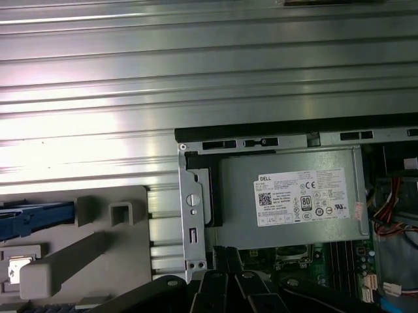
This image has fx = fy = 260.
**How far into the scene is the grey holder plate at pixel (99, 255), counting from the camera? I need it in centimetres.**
Approximately 34.2 centimetres.

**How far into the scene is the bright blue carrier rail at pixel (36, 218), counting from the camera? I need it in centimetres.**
Approximately 25.1 centimetres.

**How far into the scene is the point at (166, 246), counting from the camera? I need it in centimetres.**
Approximately 36.5 centimetres.

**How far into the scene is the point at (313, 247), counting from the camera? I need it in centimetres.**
Approximately 35.1 centimetres.

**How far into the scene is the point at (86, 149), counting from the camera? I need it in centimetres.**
Approximately 37.2 centimetres.

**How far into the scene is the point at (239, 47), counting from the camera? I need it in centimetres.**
Approximately 38.4 centimetres.

